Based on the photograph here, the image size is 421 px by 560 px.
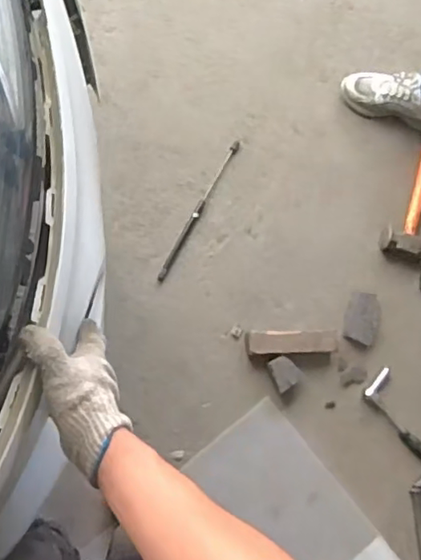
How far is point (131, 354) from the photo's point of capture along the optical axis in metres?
1.31

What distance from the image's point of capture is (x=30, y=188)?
50.2 centimetres

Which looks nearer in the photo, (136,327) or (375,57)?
(136,327)

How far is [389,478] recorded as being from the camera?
1.39m

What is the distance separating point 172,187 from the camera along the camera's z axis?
1383mm

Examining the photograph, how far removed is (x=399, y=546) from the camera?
1.38 meters

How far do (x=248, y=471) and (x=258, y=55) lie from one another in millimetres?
1023

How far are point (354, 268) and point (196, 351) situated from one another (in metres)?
0.42

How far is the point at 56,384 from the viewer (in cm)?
49.0

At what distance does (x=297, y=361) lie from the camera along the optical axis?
1.39 meters

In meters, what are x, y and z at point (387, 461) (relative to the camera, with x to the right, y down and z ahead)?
(0.372, 0.390, 1.389)

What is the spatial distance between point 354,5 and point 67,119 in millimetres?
1272

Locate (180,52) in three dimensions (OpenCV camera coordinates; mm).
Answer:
(-82, -599, 1480)

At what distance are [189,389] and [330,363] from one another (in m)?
0.33

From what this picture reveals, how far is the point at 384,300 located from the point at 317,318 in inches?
6.71

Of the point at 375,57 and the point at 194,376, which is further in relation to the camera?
the point at 375,57

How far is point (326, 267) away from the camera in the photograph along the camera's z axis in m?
1.43

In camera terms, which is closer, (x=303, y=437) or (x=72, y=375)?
(x=72, y=375)

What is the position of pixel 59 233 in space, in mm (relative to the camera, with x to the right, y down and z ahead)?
(-141, -44, 523)

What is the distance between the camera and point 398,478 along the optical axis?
138.8cm

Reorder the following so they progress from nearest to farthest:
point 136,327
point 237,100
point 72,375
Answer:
point 72,375 → point 136,327 → point 237,100

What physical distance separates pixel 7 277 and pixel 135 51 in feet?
3.67

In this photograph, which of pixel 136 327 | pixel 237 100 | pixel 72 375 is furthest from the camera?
pixel 237 100
